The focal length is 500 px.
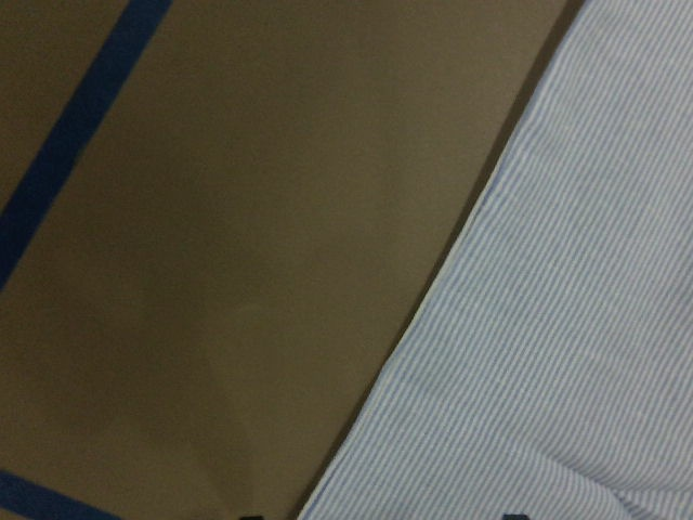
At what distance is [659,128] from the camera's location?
18.4 cm

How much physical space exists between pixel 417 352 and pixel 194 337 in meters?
0.07

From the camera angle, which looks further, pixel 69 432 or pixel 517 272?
pixel 517 272

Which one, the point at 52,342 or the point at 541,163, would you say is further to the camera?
the point at 541,163

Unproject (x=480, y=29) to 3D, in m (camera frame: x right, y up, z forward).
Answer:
(0.045, 0.078, 0.169)

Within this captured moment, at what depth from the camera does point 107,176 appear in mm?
147

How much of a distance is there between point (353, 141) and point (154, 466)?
0.12 meters

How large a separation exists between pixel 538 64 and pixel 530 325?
0.09 metres

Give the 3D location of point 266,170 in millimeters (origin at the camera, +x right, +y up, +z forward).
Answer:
(-25, 29, 156)

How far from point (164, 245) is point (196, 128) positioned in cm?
3.6

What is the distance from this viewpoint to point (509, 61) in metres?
0.17

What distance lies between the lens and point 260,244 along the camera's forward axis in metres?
0.16

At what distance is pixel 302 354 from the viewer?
161mm

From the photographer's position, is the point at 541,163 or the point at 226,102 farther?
the point at 541,163

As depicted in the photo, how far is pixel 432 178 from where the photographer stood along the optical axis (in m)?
0.17

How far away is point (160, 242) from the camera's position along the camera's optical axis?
0.495 ft

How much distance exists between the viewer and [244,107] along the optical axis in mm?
154

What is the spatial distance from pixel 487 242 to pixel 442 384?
0.05 metres

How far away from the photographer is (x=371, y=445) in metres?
0.17

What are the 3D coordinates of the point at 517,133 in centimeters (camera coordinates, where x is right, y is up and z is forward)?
(5.8, 4.4, 17.3)
